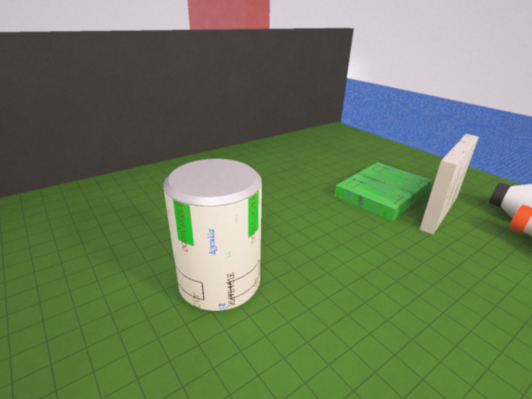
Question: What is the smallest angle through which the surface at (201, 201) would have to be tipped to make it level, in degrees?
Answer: 46

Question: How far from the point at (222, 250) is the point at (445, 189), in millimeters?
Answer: 254

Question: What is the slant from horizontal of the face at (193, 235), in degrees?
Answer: 90

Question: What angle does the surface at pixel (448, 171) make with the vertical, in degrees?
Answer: 0

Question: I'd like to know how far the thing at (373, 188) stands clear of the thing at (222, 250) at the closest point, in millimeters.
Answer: 178

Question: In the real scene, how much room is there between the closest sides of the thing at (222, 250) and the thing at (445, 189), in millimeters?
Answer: 204

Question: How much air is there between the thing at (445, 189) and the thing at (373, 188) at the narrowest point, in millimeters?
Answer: 21

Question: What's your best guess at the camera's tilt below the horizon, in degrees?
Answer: 30

